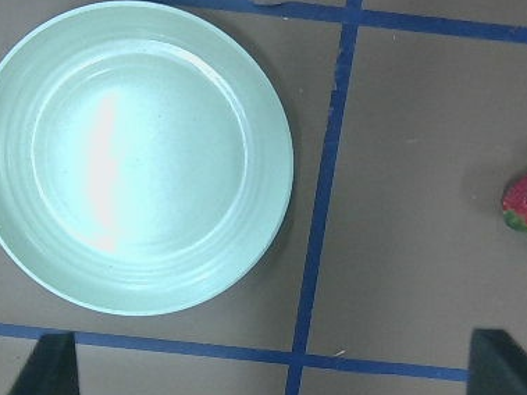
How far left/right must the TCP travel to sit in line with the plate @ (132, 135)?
7.6 centimetres left
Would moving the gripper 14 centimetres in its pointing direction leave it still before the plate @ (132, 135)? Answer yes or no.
Yes
